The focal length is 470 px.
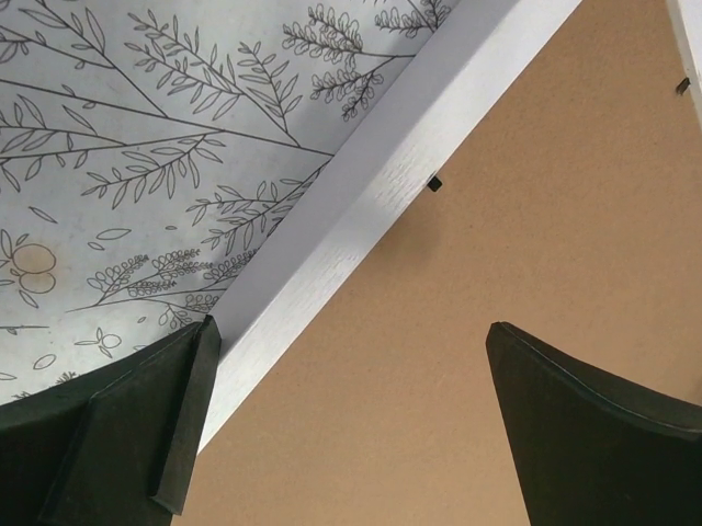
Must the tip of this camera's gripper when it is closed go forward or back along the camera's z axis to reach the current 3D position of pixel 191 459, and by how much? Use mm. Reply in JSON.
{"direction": "back", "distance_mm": 24}

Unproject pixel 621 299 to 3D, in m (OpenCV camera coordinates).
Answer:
(0.146, 0.020, 0.250)

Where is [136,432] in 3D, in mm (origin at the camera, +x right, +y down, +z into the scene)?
(-43, 34, 94)

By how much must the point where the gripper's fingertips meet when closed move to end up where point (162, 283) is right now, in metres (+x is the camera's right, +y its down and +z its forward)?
(-0.062, -0.014, 0.006)

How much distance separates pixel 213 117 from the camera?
0.449 feet

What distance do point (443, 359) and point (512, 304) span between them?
4.0 cm

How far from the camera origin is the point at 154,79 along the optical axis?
126 millimetres

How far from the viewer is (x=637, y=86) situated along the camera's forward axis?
17.9cm

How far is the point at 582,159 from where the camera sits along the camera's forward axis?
0.186 metres

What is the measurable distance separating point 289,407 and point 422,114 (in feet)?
0.384

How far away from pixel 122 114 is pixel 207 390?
81 millimetres

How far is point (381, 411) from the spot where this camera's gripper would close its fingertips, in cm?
7.5

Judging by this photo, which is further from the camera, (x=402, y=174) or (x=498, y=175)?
(x=498, y=175)

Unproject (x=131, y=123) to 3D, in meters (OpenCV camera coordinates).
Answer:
(-0.060, -0.038, 0.129)

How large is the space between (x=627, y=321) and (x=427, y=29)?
0.208 m

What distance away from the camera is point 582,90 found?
0.169 meters

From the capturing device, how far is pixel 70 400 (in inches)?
3.23

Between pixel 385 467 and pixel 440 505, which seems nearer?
pixel 385 467

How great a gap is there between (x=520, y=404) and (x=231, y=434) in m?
0.108

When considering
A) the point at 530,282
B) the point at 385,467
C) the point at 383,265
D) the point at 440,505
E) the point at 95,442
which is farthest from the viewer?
the point at 440,505

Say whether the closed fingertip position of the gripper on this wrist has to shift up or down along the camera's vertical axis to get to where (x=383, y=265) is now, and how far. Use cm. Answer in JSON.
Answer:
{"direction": "up", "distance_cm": 1.9}

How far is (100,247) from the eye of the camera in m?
0.141

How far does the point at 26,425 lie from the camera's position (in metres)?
0.066

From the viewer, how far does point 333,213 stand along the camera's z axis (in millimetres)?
146

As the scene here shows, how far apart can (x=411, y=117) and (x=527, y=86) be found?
4.7cm

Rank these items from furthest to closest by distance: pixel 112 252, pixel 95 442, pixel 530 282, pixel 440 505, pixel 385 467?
1. pixel 440 505
2. pixel 385 467
3. pixel 530 282
4. pixel 112 252
5. pixel 95 442
